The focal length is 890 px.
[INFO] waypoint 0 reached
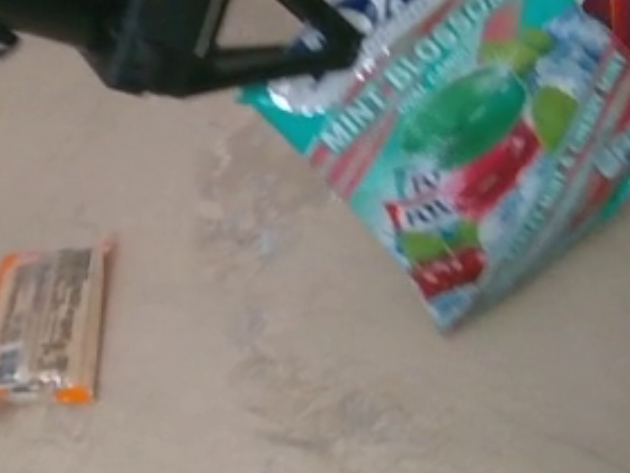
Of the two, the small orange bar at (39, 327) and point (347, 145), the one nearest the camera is point (347, 145).
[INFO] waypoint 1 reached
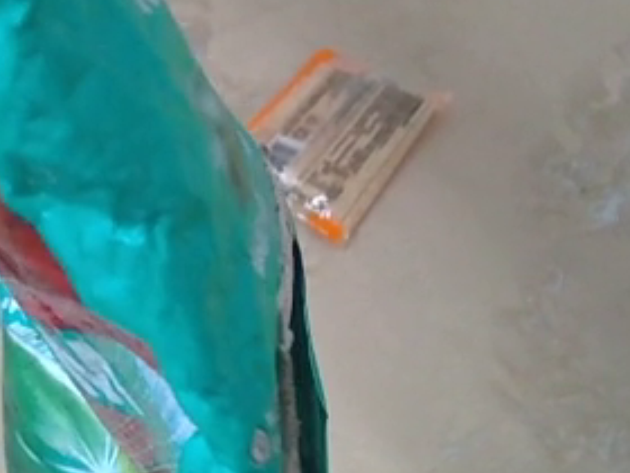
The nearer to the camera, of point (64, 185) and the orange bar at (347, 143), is point (64, 185).
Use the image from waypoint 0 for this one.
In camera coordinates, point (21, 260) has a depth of 493 mm.
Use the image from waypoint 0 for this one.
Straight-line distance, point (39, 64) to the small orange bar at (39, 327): 227 mm.
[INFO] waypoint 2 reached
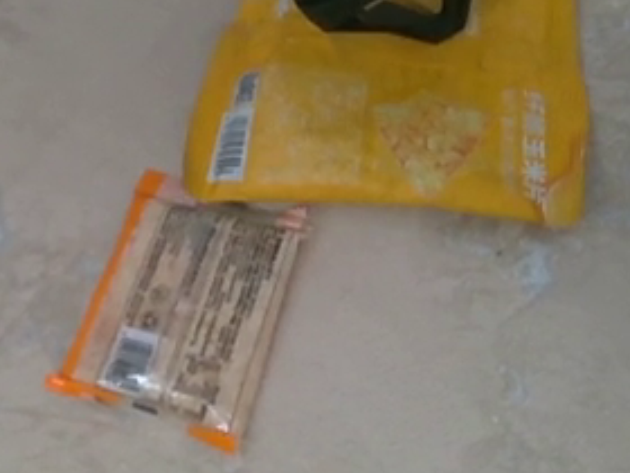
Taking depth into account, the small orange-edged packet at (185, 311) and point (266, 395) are 44 mm apart.
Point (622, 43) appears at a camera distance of 363 mm.
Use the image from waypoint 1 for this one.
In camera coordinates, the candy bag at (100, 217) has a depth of 64 mm.
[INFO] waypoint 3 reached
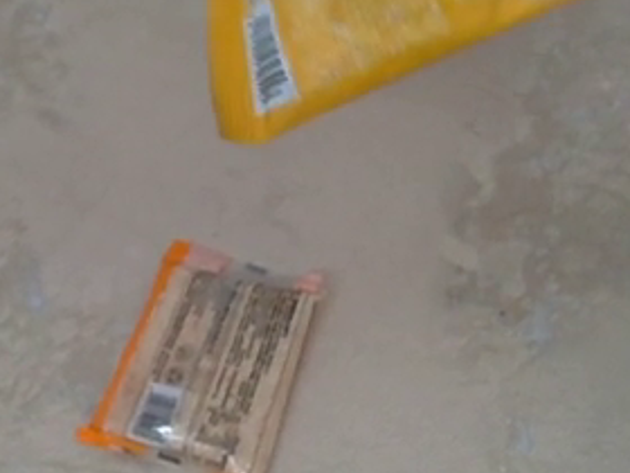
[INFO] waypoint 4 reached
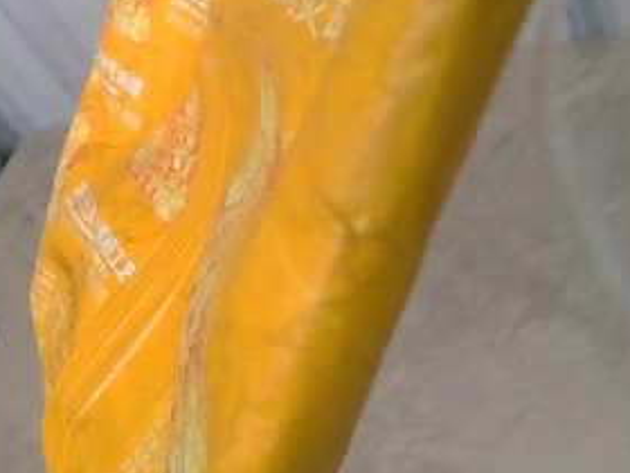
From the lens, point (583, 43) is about 661 mm away.
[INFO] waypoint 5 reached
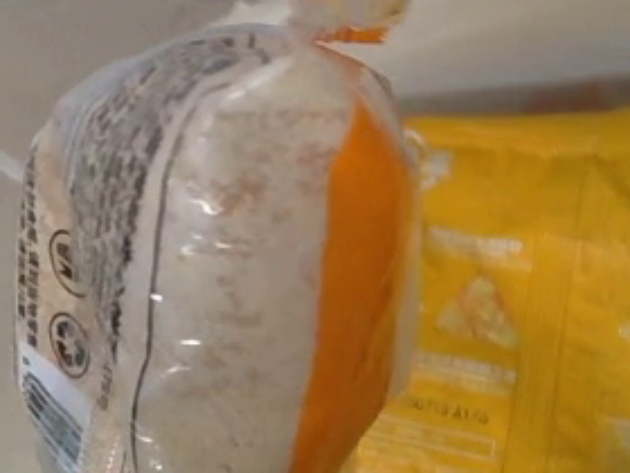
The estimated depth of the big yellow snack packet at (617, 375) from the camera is 229 mm.
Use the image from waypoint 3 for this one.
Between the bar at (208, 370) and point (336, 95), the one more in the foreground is point (336, 95).
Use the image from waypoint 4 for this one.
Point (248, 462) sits 66 mm from the camera.
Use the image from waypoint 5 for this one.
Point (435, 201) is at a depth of 252 mm.
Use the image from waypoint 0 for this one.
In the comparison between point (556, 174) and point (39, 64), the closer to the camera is point (556, 174).
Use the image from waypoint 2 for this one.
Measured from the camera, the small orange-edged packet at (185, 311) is 335 mm away.
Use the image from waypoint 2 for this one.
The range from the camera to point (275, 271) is 337 mm.
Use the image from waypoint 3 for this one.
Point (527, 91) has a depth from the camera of 407 mm.
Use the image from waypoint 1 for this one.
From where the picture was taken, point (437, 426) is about 361 mm away.
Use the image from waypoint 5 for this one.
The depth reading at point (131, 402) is 72 mm.
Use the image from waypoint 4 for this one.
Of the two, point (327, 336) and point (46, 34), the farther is point (46, 34).
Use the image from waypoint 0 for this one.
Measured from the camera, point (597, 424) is 358 mm away.
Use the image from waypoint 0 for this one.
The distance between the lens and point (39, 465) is 425 mm.
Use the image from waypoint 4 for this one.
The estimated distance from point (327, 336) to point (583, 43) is 642 mm.
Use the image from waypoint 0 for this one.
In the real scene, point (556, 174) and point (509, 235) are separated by 30 mm, point to point.
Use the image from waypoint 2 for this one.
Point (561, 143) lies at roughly 335 mm from the camera.
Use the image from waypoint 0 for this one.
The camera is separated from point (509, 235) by 370 mm.
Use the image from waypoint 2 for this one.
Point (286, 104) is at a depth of 351 mm.
